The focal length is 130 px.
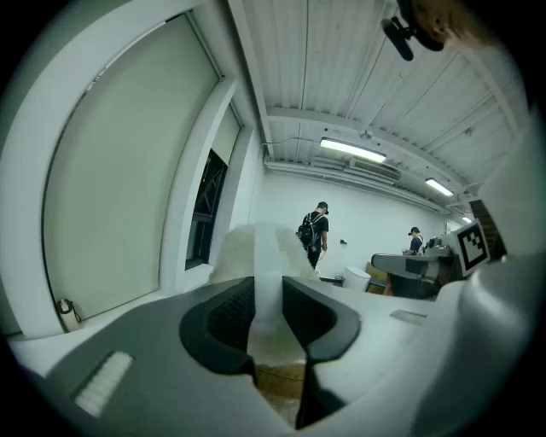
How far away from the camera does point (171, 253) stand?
0.818m

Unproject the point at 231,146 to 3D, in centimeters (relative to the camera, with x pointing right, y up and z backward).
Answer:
(-56.4, 101.4, -166.3)

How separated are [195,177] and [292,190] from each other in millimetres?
2464

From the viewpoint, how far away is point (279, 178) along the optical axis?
310.7cm

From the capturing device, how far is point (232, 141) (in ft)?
5.410

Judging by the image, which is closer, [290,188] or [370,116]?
[370,116]

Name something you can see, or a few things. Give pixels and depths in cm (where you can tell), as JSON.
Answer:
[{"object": "handle", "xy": [268, 273]}, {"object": "person", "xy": [312, 232], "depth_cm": 192.7}]

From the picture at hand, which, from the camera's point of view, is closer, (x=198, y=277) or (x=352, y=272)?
(x=198, y=277)

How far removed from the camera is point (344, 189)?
2.973 meters

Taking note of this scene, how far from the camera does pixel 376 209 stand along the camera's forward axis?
2855 millimetres

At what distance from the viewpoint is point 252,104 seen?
1.473 metres

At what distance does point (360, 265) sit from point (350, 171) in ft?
7.502

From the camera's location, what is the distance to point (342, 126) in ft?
4.933

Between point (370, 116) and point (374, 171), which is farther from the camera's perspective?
point (374, 171)

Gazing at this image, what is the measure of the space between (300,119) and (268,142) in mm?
837

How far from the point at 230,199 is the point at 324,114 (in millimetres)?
1846

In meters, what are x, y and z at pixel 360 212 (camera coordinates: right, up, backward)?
(2.240, 0.142, -2.892)

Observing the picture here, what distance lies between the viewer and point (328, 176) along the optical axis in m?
2.737
